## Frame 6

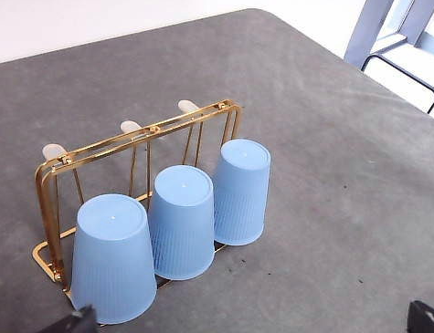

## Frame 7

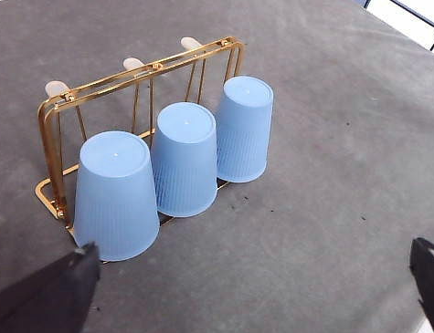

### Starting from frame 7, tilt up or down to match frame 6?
Up

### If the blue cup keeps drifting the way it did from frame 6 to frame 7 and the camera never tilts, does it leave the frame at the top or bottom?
Top

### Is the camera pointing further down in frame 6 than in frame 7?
No

